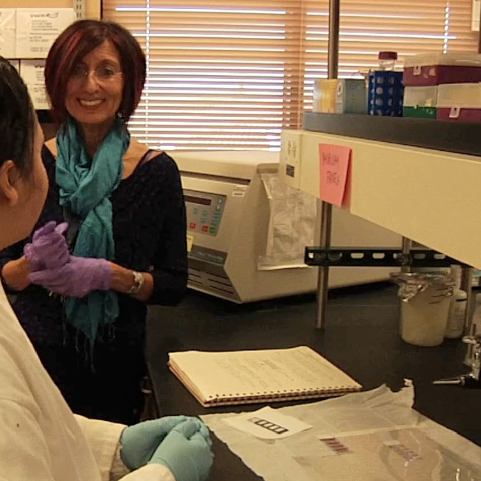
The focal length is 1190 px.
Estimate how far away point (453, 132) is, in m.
1.731
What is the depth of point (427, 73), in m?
1.951
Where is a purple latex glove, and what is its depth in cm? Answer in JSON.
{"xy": [76, 277], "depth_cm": 236.2}
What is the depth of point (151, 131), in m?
3.562
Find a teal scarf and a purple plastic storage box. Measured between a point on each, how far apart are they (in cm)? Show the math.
Teal scarf: at (94, 214), depth ≈ 243.5 cm
Purple plastic storage box: at (444, 69), depth ≈ 193.6 cm
Gap across the image ≈ 64.1 cm
Depth gap = 243.5 − 193.6 = 49.9 cm
Total distance = √(gap across the image² + depth gap²) = √(64.1² + 49.9²) = 81.2 cm
